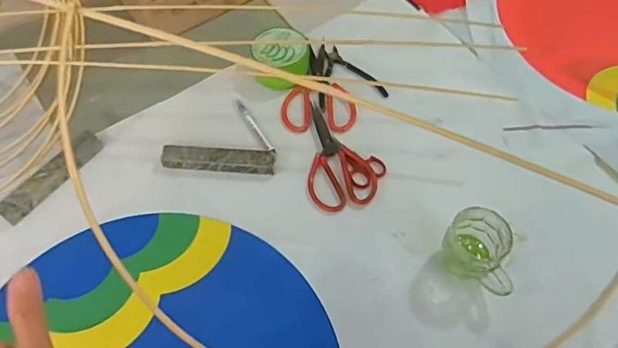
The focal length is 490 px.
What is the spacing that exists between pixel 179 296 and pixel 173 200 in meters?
0.148

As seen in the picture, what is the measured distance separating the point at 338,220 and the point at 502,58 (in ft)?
1.361

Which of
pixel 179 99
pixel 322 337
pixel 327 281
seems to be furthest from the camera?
pixel 179 99

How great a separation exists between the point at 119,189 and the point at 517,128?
65.2cm

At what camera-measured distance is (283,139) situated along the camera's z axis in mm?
830

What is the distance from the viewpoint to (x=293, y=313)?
69.0 cm

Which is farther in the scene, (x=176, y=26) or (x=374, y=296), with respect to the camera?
(x=176, y=26)

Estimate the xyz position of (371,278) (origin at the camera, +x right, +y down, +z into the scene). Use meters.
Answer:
(0.091, 0.151, 0.721)

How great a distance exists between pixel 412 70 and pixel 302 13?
0.253 meters

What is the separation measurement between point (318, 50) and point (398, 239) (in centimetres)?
39.4

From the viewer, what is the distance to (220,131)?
0.832 meters

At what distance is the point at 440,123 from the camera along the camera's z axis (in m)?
0.864

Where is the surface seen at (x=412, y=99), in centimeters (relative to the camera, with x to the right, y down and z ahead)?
(18.3, -13.1, 88.1)

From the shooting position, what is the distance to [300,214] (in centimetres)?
76.3

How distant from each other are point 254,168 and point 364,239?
0.205 m

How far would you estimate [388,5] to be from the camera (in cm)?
101.8

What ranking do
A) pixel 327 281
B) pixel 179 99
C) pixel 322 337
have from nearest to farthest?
pixel 322 337 < pixel 327 281 < pixel 179 99

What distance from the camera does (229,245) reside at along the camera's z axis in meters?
0.726

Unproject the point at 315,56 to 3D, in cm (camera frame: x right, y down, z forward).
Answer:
(1.3, -21.8, 92.2)

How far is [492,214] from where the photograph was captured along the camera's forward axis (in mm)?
671

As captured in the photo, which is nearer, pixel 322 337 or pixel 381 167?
pixel 322 337

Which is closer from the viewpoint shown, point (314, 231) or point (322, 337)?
point (322, 337)

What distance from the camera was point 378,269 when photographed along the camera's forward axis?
722 millimetres
